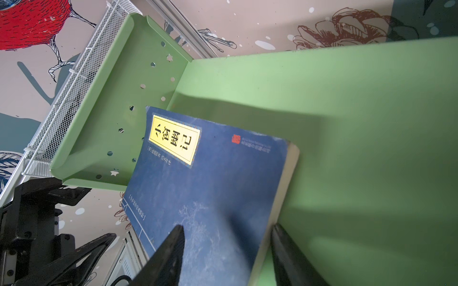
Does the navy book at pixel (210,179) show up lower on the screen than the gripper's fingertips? no
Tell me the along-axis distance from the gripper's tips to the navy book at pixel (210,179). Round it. roughly 0.03m
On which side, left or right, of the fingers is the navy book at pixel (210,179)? left
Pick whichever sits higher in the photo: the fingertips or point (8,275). the fingertips
